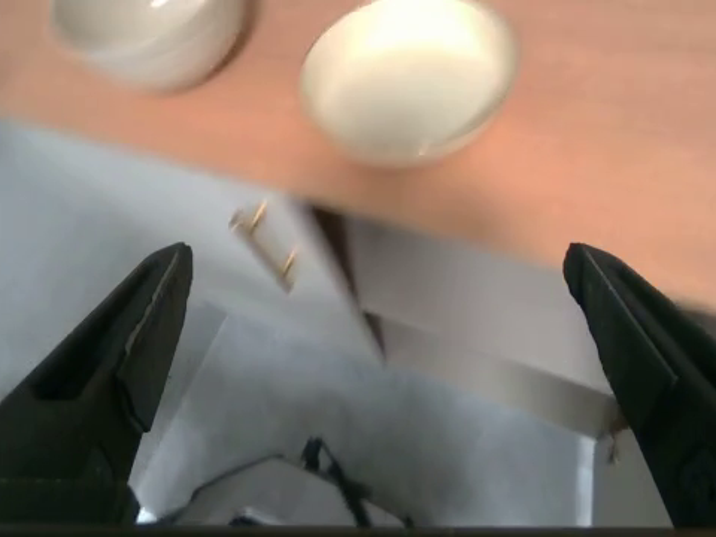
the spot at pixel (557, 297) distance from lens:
57.8cm
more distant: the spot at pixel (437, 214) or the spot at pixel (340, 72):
The spot at pixel (340, 72)
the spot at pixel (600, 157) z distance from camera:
26.5cm
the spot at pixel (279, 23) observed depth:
37.3cm
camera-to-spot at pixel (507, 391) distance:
79.8cm
